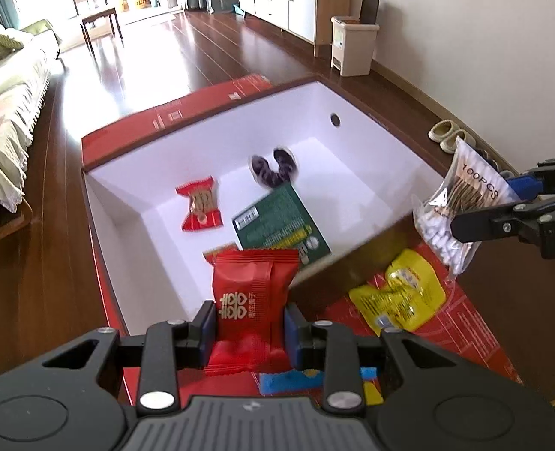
point 49,287 depth from viewpoint ... 1034 mm
point 491,283 ↔ point 366,294 distance ... 1113 mm
point 88,291 range from camera ... 1038 mm
